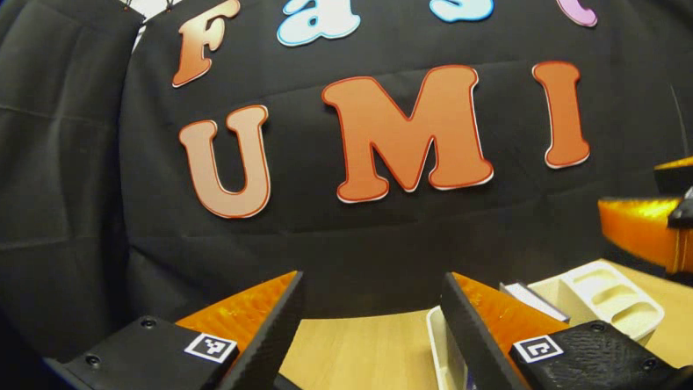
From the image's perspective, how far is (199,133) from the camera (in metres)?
0.73

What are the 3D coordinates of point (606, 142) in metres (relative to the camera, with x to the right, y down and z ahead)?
(0.706, -0.138, 0.509)

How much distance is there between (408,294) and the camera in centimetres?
72.0

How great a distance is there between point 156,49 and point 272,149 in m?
0.69

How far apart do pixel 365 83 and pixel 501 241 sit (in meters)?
0.57

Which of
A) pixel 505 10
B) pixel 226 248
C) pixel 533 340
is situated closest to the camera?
pixel 533 340

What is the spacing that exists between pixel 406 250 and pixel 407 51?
56.6 cm

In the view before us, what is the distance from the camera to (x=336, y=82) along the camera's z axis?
24.36 inches

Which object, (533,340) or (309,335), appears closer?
(533,340)

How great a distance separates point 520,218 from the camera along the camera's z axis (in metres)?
0.62

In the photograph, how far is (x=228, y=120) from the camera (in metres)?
0.70

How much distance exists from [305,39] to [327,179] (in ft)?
1.38

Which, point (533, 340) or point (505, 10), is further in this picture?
point (505, 10)

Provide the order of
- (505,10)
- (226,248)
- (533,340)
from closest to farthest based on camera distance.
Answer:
1. (533,340)
2. (505,10)
3. (226,248)

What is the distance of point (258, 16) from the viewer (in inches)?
25.22

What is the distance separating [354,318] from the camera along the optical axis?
76.1cm

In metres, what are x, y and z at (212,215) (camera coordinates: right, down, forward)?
(-0.397, 0.078, 0.771)

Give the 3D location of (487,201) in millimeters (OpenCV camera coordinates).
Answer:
(339, 25, 622)

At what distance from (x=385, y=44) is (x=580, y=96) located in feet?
1.81

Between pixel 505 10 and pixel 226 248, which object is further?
pixel 226 248

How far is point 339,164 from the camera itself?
668 millimetres

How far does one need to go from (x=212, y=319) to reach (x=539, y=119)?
0.74 meters

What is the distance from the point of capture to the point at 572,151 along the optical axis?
1.775 feet
